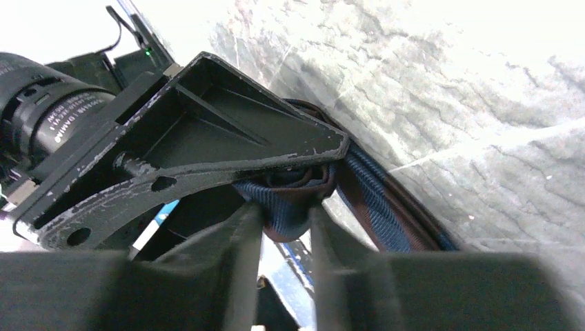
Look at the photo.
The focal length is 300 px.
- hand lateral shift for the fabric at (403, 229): 0.052 m right
